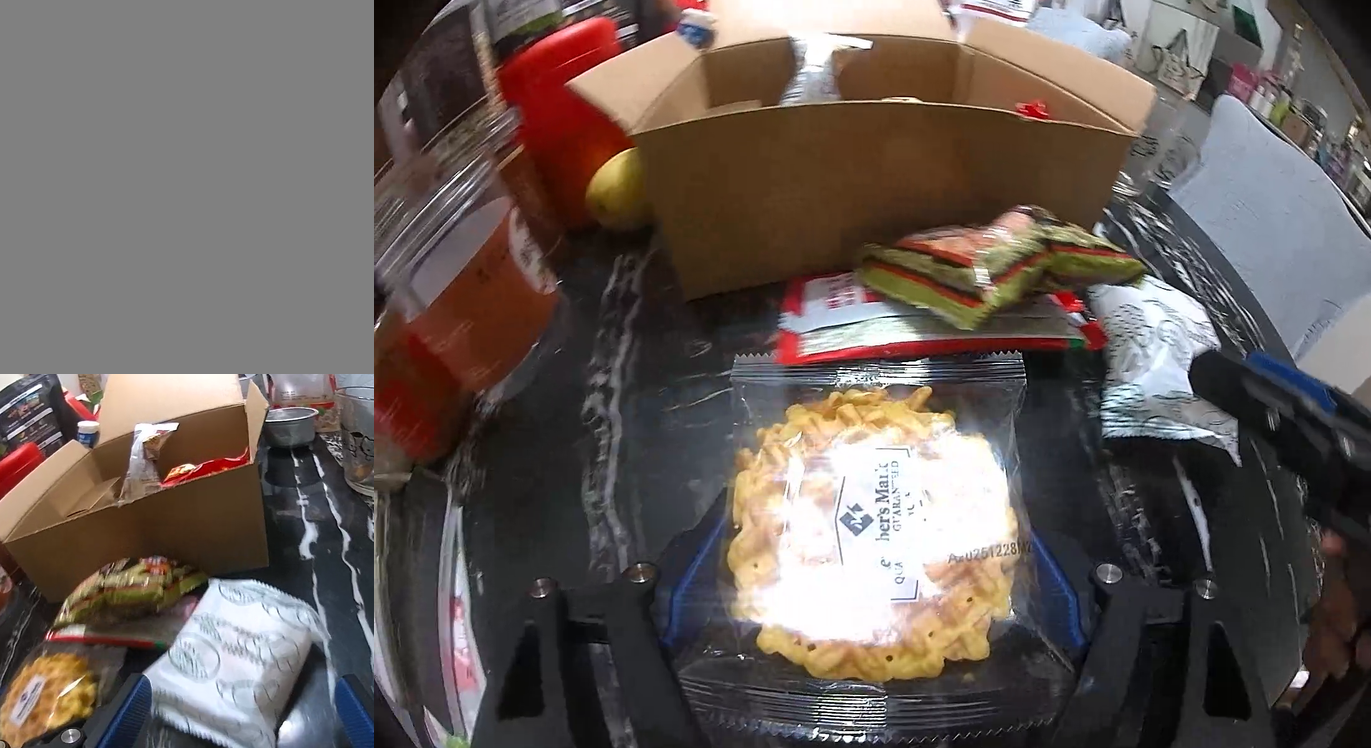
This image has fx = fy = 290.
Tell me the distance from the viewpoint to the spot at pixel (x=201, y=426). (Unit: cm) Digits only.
37.1
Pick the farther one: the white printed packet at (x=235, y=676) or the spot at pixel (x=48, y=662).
spot at pixel (x=48, y=662)
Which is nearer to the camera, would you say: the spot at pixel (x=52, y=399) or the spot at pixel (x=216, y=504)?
spot at pixel (x=216, y=504)
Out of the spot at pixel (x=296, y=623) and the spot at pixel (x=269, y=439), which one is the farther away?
spot at pixel (x=269, y=439)
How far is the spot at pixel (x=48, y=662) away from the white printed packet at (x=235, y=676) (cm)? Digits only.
14.4
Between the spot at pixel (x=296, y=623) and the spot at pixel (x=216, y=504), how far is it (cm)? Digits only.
9.3
